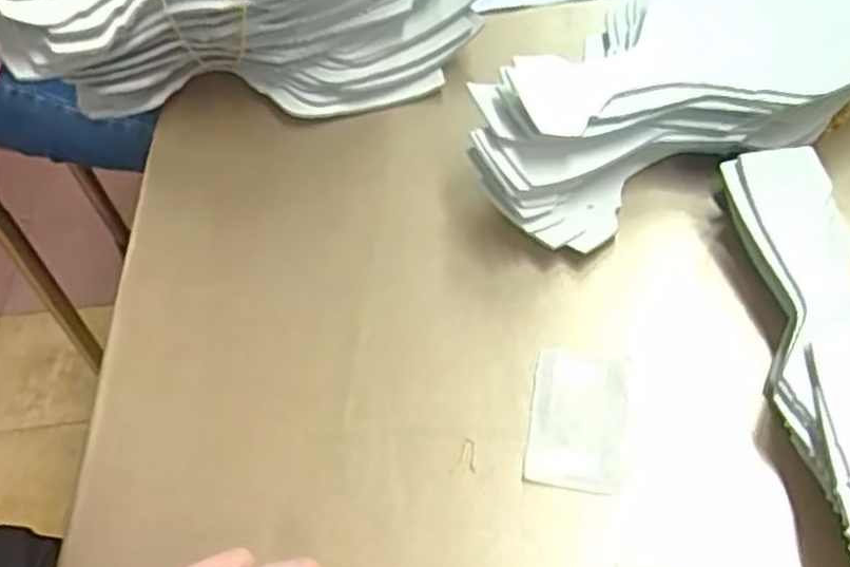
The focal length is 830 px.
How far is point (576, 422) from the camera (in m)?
0.303
